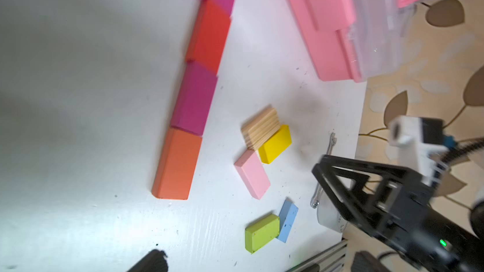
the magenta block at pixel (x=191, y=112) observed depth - 181 mm
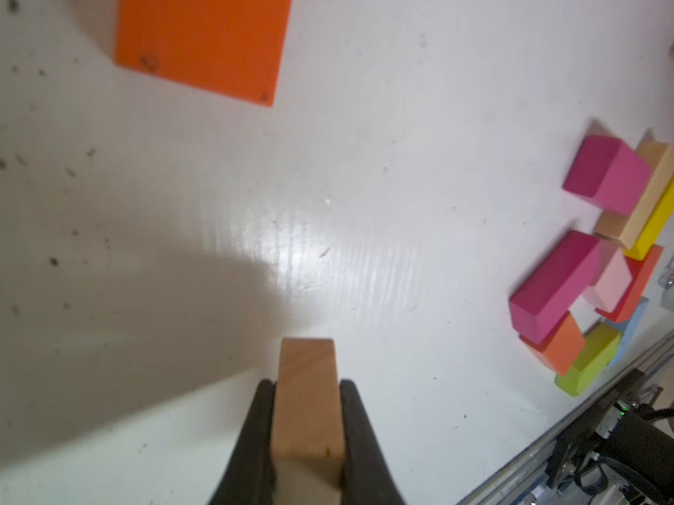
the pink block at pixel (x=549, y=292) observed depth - 172 mm
